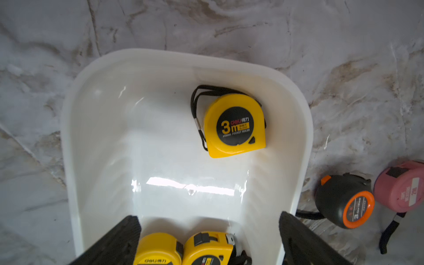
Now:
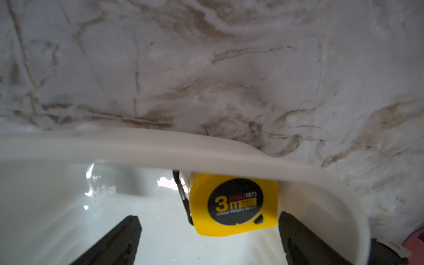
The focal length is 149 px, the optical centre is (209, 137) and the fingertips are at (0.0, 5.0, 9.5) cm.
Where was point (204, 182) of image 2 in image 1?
[213, 110]
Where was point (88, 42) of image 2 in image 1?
[135, 26]
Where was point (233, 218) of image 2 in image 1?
[234, 140]
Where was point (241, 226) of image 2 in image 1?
[240, 146]
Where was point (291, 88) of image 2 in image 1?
[270, 52]
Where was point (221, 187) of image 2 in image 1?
[224, 113]
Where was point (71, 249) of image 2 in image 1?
[121, 174]
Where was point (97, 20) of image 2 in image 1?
[141, 12]
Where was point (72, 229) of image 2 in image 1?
[122, 160]
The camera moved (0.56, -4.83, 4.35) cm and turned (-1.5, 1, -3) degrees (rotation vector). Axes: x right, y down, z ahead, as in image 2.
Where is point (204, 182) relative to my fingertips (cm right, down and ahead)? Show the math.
Match in image 1: (213, 110)
Lens distortion: small
Corrected for the turn = (213, 110) rotated by (1.5, -1, 3) degrees = (212, 106)
Disparity in y = 106 - 182 = -76 px
Pixels from centre = 106 - 137 = -31 px
Depth = (focal length * move down - pixels from centre * move ahead) / disparity = (149 * (-4.83) - (-31) * 4.35) / (-76) = (-719.67 - (-134.85)) / (-76) = -584.82 / (-76) = 7.7 cm
Right of the camera = (x - centre x) * depth / focal length = (204 - 209) * 7.7 / 149 = -0.3 cm
Down from the camera = (y - centre y) * depth / focal length = (182 - 137) * 7.7 / 149 = 2.3 cm
Offset = (right, down, depth) - fingertips = (-0.3, 2.3, 7.7) - (0.0, 5.0, 9.5) = (-0.3, -2.7, -1.8) cm
Would closing now pinch that exact spot? no
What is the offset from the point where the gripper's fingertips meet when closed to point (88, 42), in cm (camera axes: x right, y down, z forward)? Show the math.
Match in image 1: (135, 26)
Lens distortion: small
Corrected for the turn = (135, 26) rotated by (1.5, -1, 3) degrees = (136, 15)
Disparity in x = 136 - 88 = 48 px
Pixels from centre = 136 - 209 = -73 px
Depth = (focal length * move right - pixels from centre * move ahead) / disparity = (149 * 0.56 - (-73) * 4.35) / 48 = (83.44 - (-317.55)) / 48 = 400.99 / 48 = 8.4 cm
Right of the camera ≈ -6.8 cm
Down from the camera ≈ -5.0 cm
Offset = (right, down, depth) - fingertips = (-6.8, -5.0, 8.4) - (0.0, 5.0, 9.5) = (-6.8, -10.0, -1.1) cm
Would closing now pinch that exact spot? no
